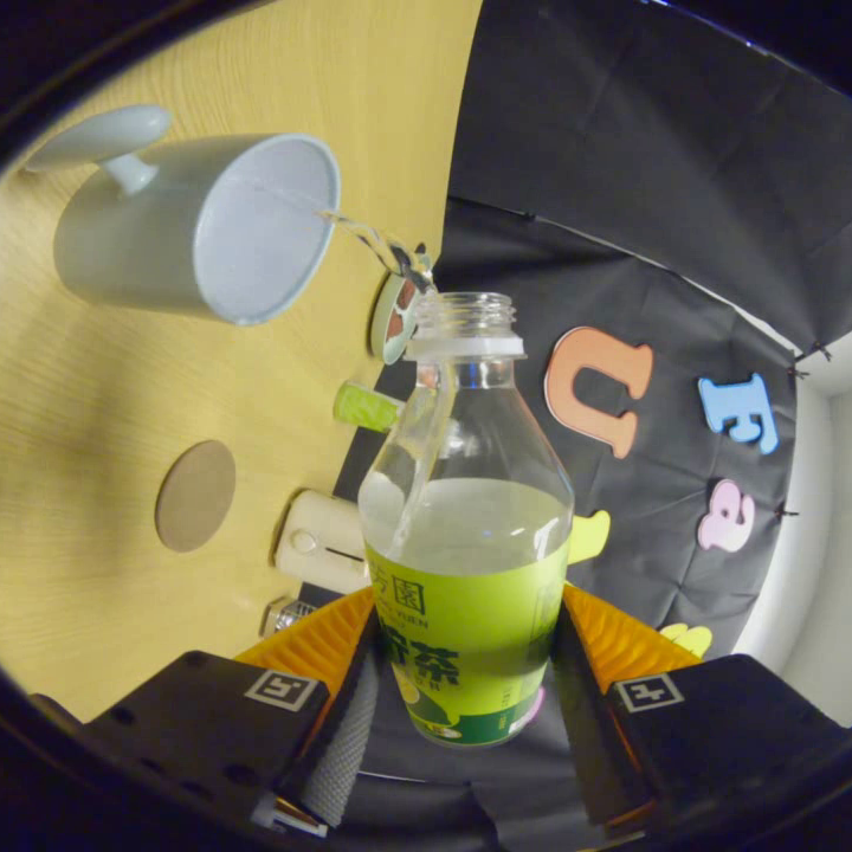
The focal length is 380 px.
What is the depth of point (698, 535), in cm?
87.0
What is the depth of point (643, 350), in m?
0.874
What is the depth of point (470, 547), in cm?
8.6
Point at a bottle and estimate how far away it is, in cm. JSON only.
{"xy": [465, 495], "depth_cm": 9.1}
